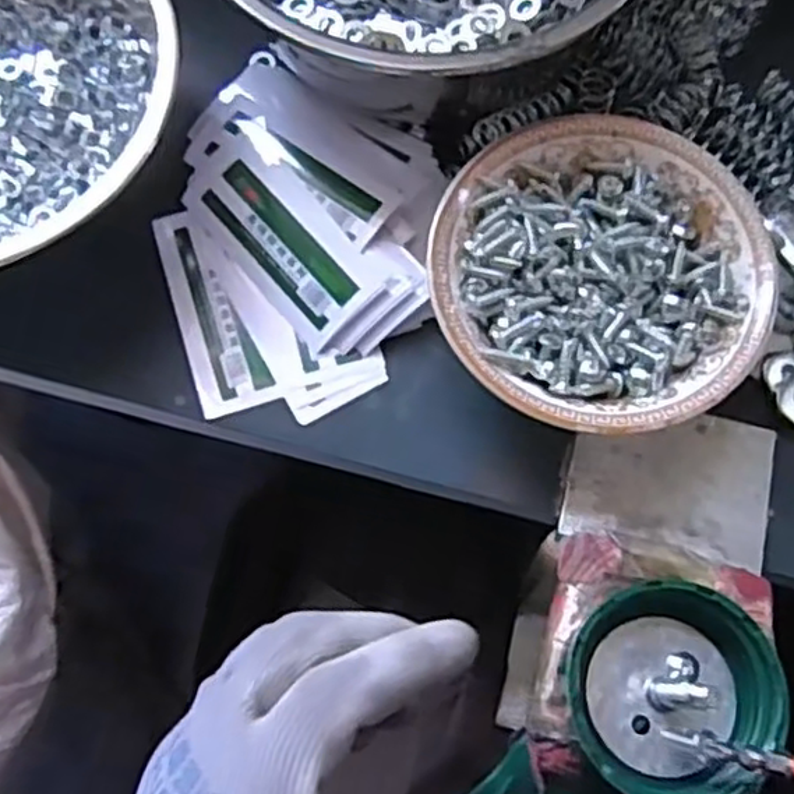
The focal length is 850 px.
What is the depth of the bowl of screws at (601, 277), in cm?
32.1
